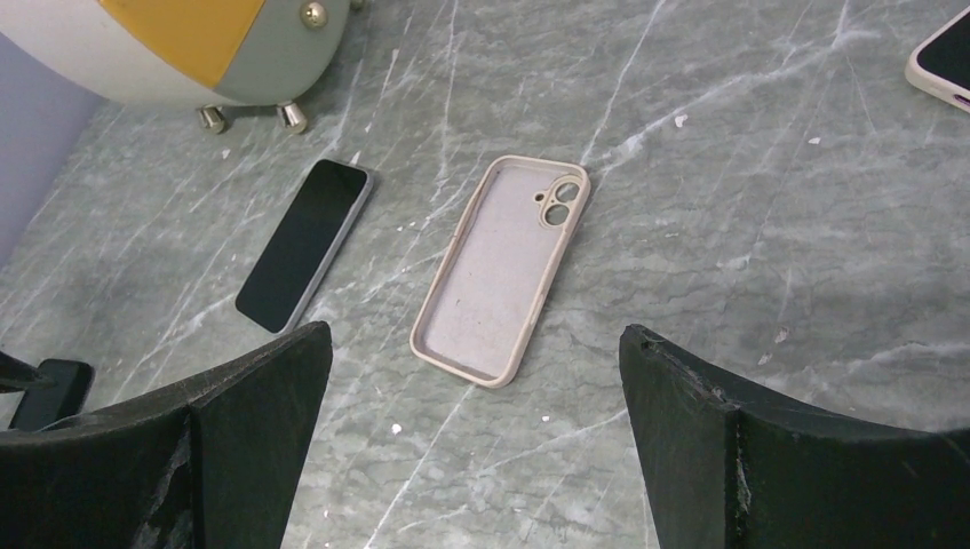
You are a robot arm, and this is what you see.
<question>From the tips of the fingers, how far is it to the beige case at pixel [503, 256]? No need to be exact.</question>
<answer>178 mm.</answer>
